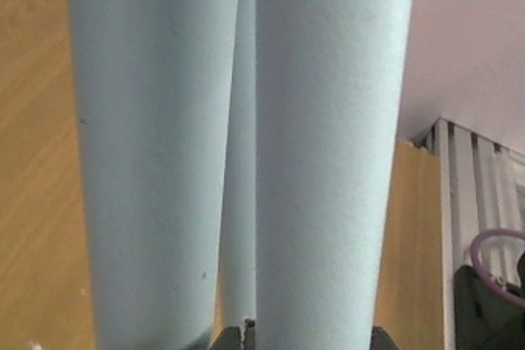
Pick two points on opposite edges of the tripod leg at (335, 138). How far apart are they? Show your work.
Actual size ≈ 1.3 cm
Edge pixels: (258, 129), (392, 146)
Size in the image = √((392 - 258)² + (146 - 129)²) = 135 px
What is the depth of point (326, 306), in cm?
6.1
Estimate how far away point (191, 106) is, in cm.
6.1
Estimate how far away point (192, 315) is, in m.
0.07
